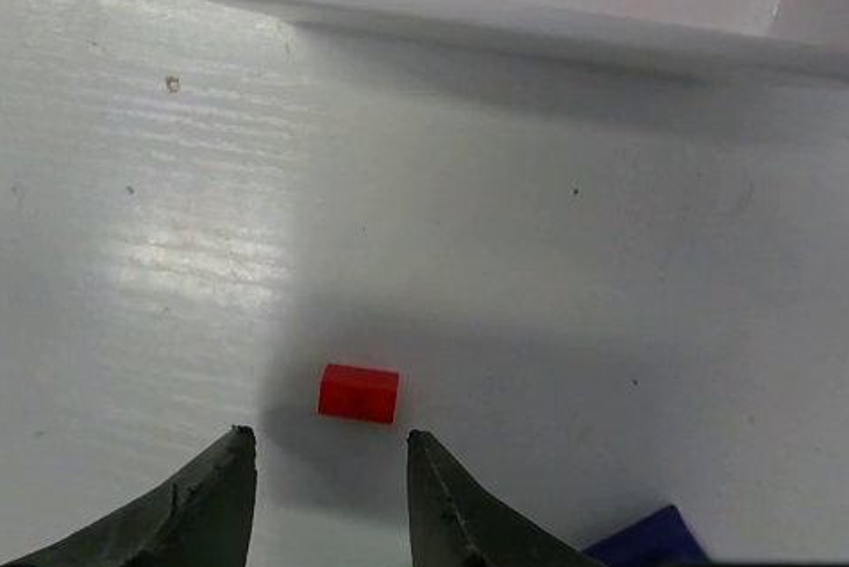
Operator: In the camera view, is neither 'the gripper is left of the dark blue brick at (647, 537)' nor 'the dark blue brick at (647, 537) is right of the gripper' false?
Robot: yes
Operator: Measuring horizontal pixel position from the image's left edge, is the dark blue brick at (647, 537) farther from that edge than the small red brick at (358, 392)?
Robot: yes
